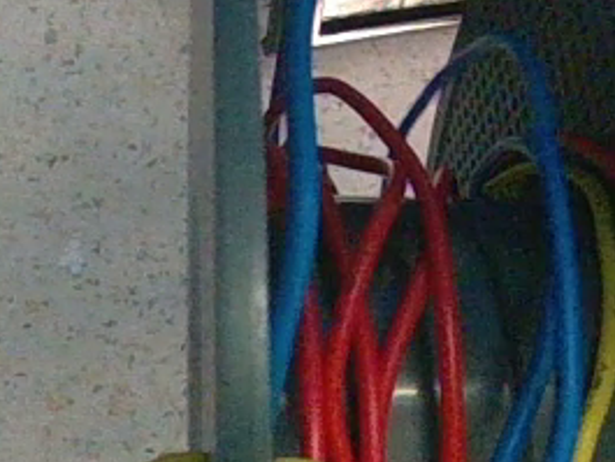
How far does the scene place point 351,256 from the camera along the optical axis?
0.119 m

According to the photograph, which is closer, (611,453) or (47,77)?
(611,453)

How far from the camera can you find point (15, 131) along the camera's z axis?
275 millimetres

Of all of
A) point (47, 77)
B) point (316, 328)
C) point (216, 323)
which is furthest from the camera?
point (47, 77)

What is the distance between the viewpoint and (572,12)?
14.4cm

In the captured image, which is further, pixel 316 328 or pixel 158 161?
pixel 158 161

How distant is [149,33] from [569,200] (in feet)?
0.618

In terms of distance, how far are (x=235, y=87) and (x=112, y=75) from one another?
0.233 meters

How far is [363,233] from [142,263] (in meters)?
0.178

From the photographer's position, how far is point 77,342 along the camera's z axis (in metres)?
0.283

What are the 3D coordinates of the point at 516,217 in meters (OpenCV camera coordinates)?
(0.030, -0.002, 0.134)

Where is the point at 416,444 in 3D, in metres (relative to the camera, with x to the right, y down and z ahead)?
(0.013, 0.026, 0.116)

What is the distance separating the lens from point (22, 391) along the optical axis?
10.93 inches

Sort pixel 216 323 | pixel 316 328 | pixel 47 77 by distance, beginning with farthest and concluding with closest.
pixel 47 77 > pixel 316 328 > pixel 216 323

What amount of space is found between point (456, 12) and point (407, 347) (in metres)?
0.196

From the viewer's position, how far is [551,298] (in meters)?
0.120

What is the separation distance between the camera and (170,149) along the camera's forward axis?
11.47 inches

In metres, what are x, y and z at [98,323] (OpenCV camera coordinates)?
(-0.067, 0.029, 0.285)

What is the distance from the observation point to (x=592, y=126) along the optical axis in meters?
0.142

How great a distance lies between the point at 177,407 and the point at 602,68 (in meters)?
0.195

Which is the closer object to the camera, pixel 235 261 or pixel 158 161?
pixel 235 261

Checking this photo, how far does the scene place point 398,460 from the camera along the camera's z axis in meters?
0.115

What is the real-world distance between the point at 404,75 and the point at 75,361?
14.8cm
